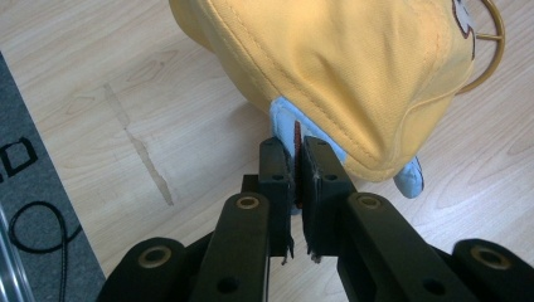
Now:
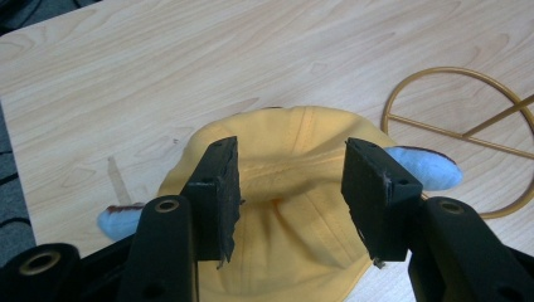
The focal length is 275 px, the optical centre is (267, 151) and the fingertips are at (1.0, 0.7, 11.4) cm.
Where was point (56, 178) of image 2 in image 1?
[60, 107]
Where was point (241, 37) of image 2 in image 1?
out of view
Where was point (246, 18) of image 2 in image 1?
out of view
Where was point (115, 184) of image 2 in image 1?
[117, 114]
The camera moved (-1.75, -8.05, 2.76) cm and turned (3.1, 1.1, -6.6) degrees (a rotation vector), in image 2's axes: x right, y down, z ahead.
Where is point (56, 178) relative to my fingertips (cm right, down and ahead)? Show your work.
Same point in image 1: (60, 107)
Lens distortion: small
With the camera's turn undone = (60, 107) rotated by (-3.1, -1.1, 6.6) degrees = (59, 98)
Disparity in y = 98 - 178 = -80 px
Pixels from centre = 98 - 151 = -53 px
Depth = (focal length * move down - pixels from centre * move ahead) / disparity = (275 * (-8.05) - (-53) * 2.76) / (-80) = (-2213.75 - (-146.28)) / (-80) = -2067.47 / (-80) = 25.8 cm
Right of the camera ≈ -20.1 cm
Down from the camera ≈ 2.5 cm
From the fingertips = (right, down, depth) - fingertips = (-20.1, 2.5, 25.8) - (1.0, 0.7, 11.4) = (-21.1, 1.8, 14.4) cm
Would closing now pinch that exact spot? no
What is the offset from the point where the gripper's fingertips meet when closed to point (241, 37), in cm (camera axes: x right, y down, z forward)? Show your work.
Same point in image 1: out of view, so can't triangulate
Estimated depth ≈ 30.6 cm
Right of the camera = (x - centre x) * depth / focal length = (241 - 267) * 30.6 / 275 = -2.9 cm
Down from the camera = (y - centre y) * depth / focal length = (37 - 151) * 30.6 / 275 = -12.7 cm
From the fingertips = (right, down, depth) - fingertips = (-2.9, -12.7, 30.6) - (1.0, 0.7, 11.4) = (-3.9, -13.4, 19.2) cm
Would closing now pinch that exact spot? no
